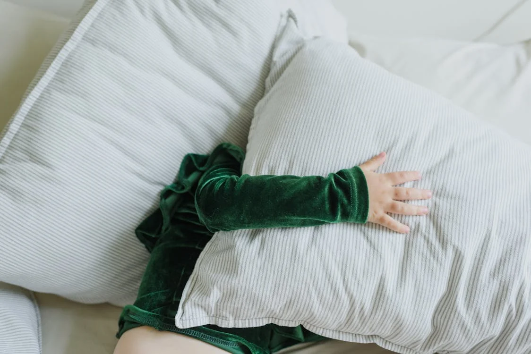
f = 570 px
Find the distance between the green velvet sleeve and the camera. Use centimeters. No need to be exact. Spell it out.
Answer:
seventy-three centimetres
